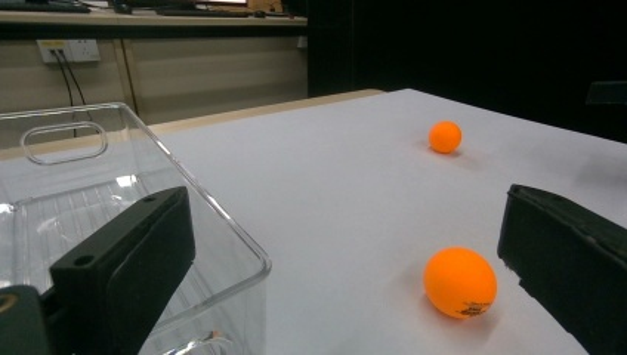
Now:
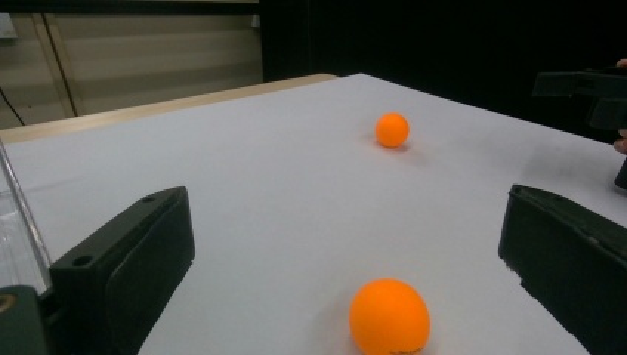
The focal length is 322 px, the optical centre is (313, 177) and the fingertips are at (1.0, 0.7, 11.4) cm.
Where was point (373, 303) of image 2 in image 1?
[446, 265]
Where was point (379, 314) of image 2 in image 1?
[452, 273]
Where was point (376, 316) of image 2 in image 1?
[450, 275]
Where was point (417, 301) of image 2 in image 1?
[485, 264]
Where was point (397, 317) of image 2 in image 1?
[468, 275]
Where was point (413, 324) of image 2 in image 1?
[483, 282]
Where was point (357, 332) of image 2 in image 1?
[431, 290]
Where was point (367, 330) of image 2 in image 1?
[441, 288]
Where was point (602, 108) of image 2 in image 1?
out of view
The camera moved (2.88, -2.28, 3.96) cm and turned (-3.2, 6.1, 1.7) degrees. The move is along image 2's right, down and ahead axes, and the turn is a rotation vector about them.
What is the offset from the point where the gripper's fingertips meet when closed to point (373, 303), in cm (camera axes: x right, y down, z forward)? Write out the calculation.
In image 1: (446, 265)
Lens distortion: small
Corrected for the turn = (446, 265) rotated by (3.2, -6.1, -1.7) degrees = (408, 240)
Parallax in y = 240 - 303 = -63 px
Pixels from centre = 240 - 177 = 63 px
Depth = (focal length * move down - pixels from centre * move ahead) / parallax = (322 * (-2.28) - 63 * 3.96) / (-63) = (-734.16 - 249.48) / (-63) = -983.64 / (-63) = 15.6 cm
Right of the camera = (x - centre x) * depth / focal length = (373 - 313) * 15.6 / 322 = 2.9 cm
Down from the camera = (y - centre y) * depth / focal length = (303 - 177) * 15.6 / 322 = 6.1 cm
From the fingertips = (right, down, depth) - fingertips = (2.9, 6.1, 15.6) - (1.0, 0.7, 11.4) = (1.9, 5.4, 4.2) cm
Would closing now pinch that exact spot? no
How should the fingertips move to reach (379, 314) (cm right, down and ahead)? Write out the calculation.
In image 1: (452, 273)
Lens distortion: small
Corrected for the turn = (452, 273) rotated by (3.2, -6.1, -1.7) degrees = (414, 247)
Parallax in y = 247 - 314 = -67 px
Pixels from centre = 247 - 177 = 70 px
Depth = (focal length * move down - pixels from centre * move ahead) / parallax = (322 * (-2.28) - 70 * 3.96) / (-67) = (-734.16 - 277.2) / (-67) = -1011.36 / (-67) = 15.1 cm
Right of the camera = (x - centre x) * depth / focal length = (379 - 313) * 15.1 / 322 = 3.1 cm
Down from the camera = (y - centre y) * depth / focal length = (314 - 177) * 15.1 / 322 = 6.4 cm
From the fingertips = (right, down, depth) - fingertips = (3.1, 6.4, 15.1) - (1.0, 0.7, 11.4) = (2.1, 5.7, 3.7) cm
Would closing now pinch that exact spot? no
